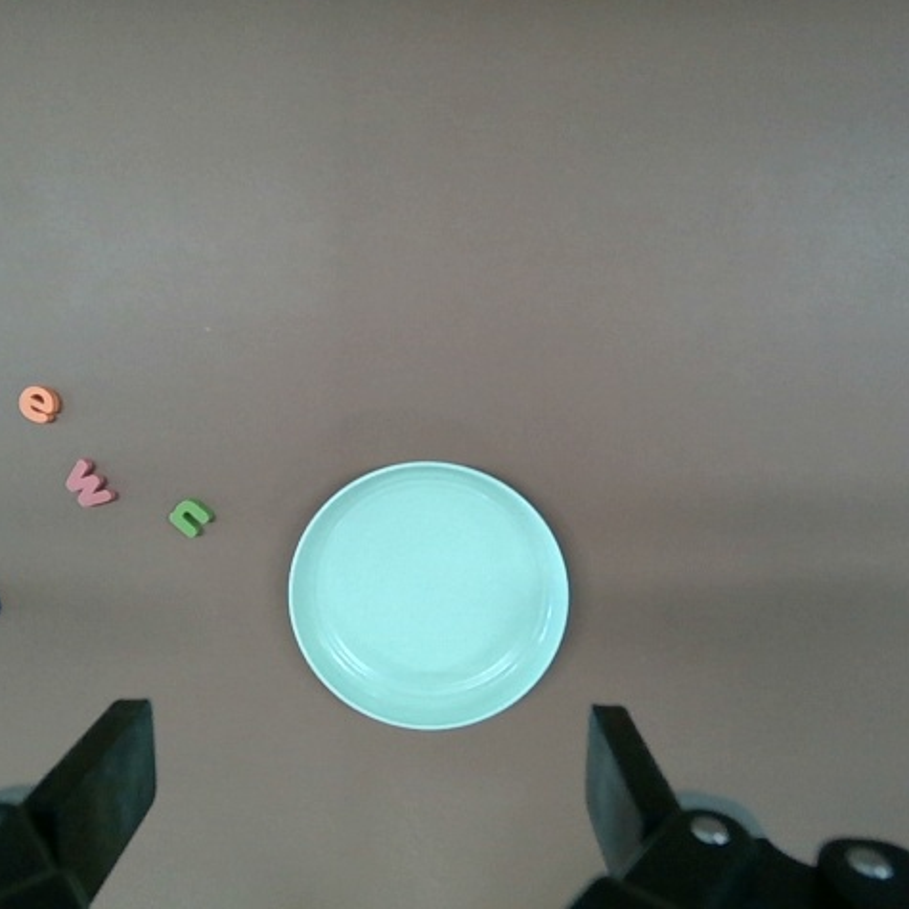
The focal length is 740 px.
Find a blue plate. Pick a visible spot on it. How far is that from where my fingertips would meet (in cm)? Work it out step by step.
Where the fingertips would meet: pixel (377, 722), depth ≈ 16.4 cm
Blue plate: pixel (427, 578), depth ≈ 54.2 cm
Forward = object depth - fingertip depth = 54.2 - 16.4 = 37.8 cm
Right of the fingertips ≈ 1.2 cm
Down from the fingertips ≈ 3.2 cm
Straight-line distance = √(forward² + right² + down²) = √(37.8² + 1.2² + 3.2²) = 38.0 cm
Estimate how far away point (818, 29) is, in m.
0.48
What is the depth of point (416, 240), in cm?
51.2
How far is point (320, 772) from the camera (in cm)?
57.5
